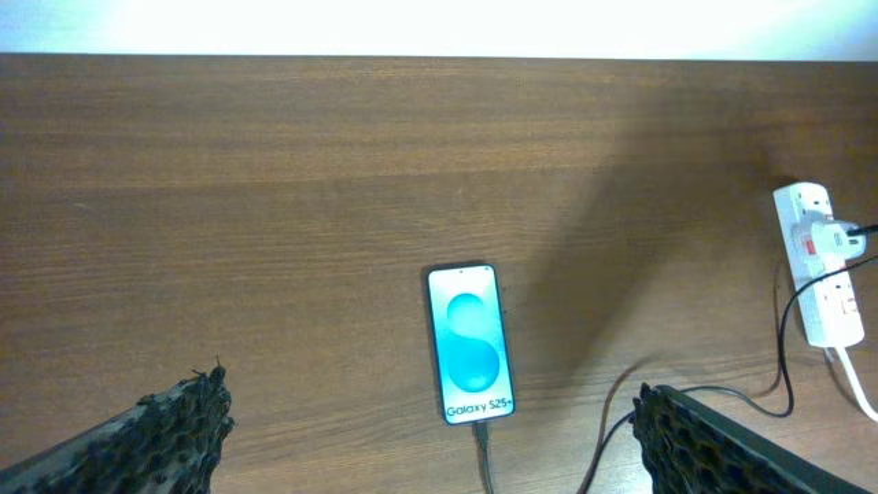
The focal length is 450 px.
Along the viewing direction, how far away is the white plug block at 827,302? 21.4 inches
How wide do my fingers need to spread to hold the phone? 2.9 inches
Looking at this photo, what's the depth of the phone? 18.8 inches
